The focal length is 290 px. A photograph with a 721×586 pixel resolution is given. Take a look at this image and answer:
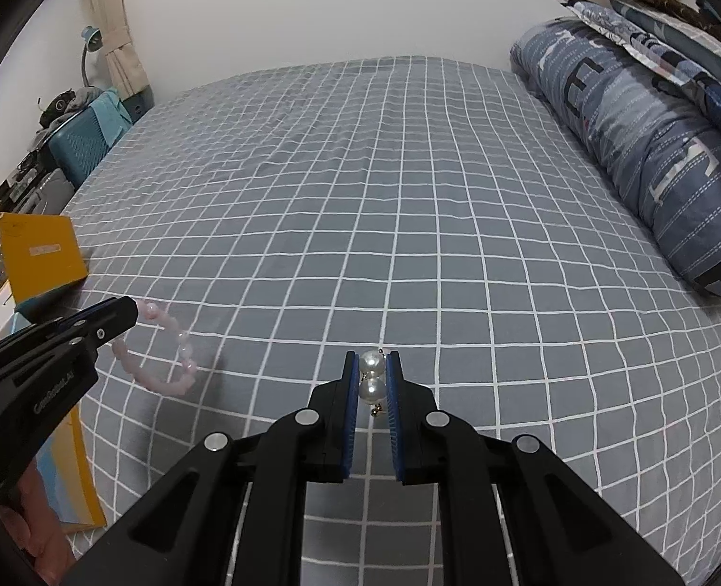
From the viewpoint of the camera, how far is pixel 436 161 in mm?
440

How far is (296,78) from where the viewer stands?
2.335ft

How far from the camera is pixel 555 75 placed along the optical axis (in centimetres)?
43.7

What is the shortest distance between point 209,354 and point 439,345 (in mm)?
214

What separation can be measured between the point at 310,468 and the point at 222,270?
0.31 metres

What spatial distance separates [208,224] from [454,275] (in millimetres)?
344

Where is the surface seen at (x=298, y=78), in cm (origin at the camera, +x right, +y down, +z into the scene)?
(-20.2, -65.7, 71.2)

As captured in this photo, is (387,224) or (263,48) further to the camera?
(263,48)

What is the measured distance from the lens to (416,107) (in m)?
0.57

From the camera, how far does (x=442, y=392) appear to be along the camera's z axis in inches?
8.56

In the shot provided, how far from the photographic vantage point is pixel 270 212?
0.38 metres

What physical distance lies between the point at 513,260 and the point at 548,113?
0.60m

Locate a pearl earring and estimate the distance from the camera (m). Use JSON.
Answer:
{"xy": [372, 376], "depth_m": 0.123}

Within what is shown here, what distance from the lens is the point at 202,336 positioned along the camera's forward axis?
0.27m

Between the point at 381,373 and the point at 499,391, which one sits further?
the point at 499,391

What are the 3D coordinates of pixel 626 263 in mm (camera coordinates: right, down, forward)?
(365, -40, 278)

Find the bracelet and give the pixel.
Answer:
[163,355]

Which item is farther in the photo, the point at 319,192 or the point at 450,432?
the point at 319,192

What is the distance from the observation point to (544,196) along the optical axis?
372mm
